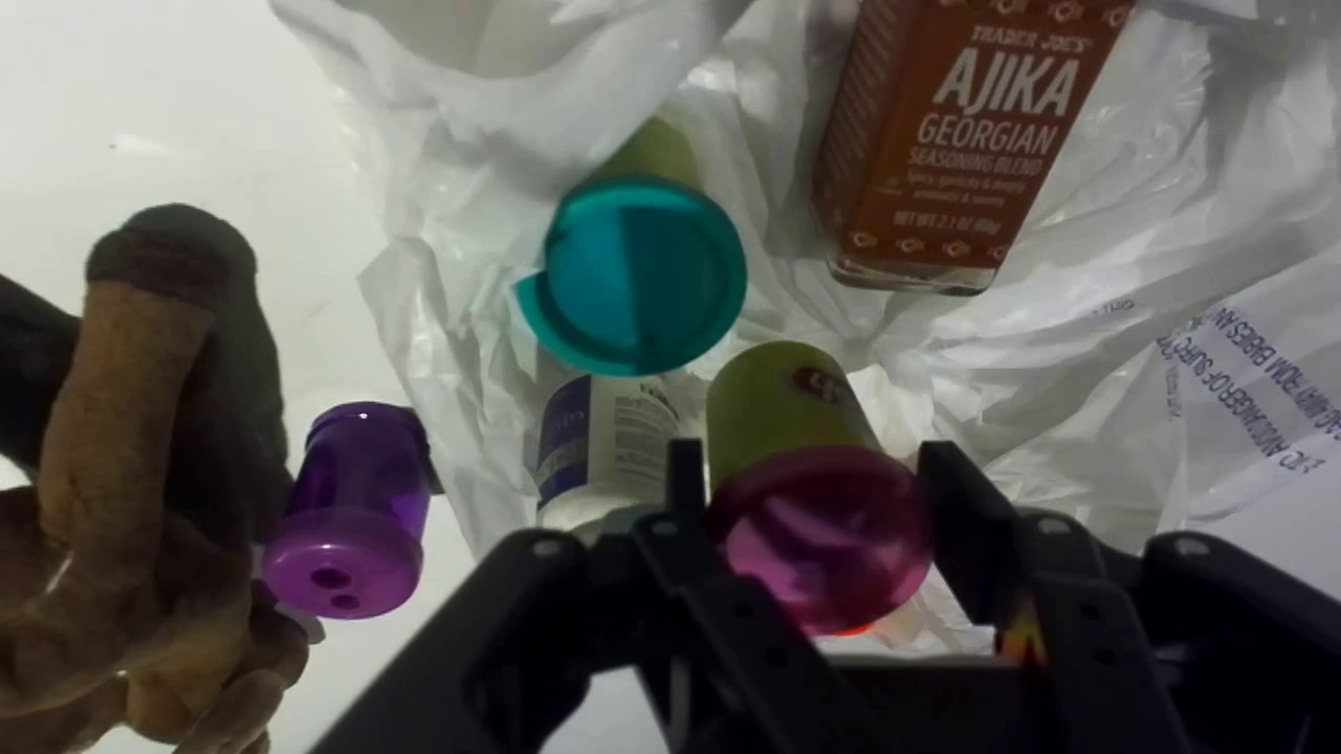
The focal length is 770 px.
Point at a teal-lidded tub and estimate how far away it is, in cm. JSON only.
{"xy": [640, 272], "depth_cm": 16.9}
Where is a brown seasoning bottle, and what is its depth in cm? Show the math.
Location: (963, 146)
Opposite edges: (835, 98), (1055, 160)
Size in the image = √((1055 - 835)² + (160 - 98)²) = 229 px
True size ≈ 5.3 cm
Depth = focal length · true size / size in the image = 770 · 5.3 / 229 = 17.8 cm
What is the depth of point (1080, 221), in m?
0.226
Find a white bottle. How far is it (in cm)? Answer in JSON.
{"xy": [608, 446], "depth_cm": 22.0}
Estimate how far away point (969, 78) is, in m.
0.161
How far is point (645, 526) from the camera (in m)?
0.126
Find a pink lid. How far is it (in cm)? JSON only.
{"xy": [828, 538], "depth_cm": 13.6}
